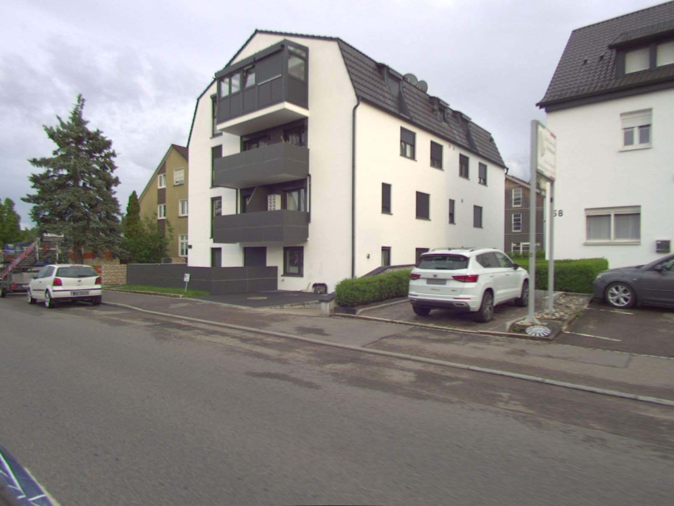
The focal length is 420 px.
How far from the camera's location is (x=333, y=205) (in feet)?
58.7

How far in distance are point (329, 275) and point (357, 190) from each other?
12.2ft

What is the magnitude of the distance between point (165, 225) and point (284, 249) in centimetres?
1837

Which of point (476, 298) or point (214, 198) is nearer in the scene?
point (476, 298)

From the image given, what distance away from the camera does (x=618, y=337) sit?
7.44 meters

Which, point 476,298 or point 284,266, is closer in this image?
point 476,298

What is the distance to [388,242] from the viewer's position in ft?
62.2

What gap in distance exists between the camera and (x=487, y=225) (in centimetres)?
2810

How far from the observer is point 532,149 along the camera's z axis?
8452 mm

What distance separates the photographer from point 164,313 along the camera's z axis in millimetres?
12841

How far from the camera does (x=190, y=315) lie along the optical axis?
39.5ft

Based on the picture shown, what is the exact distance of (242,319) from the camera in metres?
11.0

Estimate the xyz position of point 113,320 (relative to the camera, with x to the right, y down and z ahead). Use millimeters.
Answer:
(-6047, 1781, 11364)

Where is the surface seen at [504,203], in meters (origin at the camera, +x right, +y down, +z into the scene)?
(12.18, -3.51, 30.57)

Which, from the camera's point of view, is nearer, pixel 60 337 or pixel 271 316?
pixel 60 337

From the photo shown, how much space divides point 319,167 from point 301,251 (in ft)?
12.5

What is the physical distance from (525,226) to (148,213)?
40026 millimetres

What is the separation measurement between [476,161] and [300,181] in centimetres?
1321

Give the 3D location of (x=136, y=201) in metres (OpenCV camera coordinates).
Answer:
(-17.76, -4.45, 37.25)

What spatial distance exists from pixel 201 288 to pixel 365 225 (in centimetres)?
746

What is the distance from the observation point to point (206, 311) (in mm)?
12983

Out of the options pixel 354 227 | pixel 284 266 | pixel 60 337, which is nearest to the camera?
pixel 60 337

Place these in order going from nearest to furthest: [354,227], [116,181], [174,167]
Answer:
[354,227] < [116,181] < [174,167]
